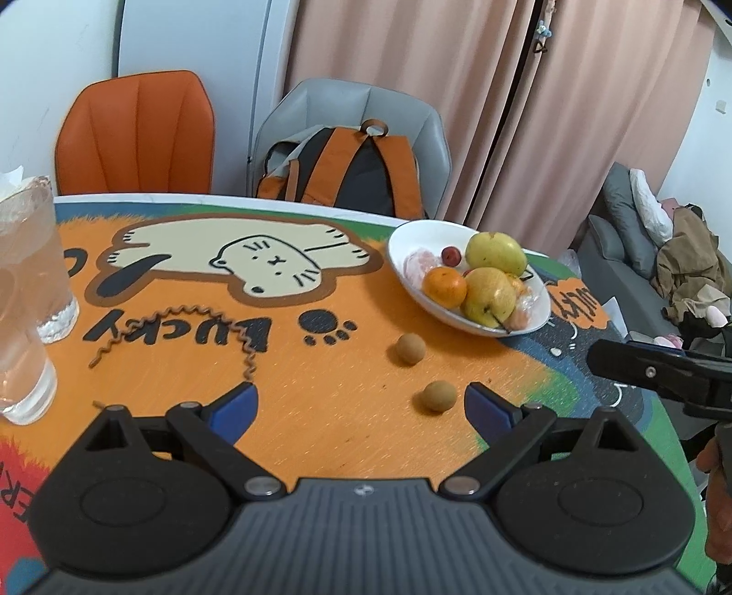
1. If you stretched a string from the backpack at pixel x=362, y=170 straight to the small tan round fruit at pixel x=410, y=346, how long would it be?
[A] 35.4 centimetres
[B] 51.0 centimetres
[B]
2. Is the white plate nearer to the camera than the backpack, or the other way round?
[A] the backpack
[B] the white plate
[B]
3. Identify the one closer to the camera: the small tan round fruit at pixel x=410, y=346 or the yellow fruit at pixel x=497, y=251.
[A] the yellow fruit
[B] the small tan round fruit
[B]
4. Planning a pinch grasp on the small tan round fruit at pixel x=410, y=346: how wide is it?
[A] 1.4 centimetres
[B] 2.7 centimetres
[B]
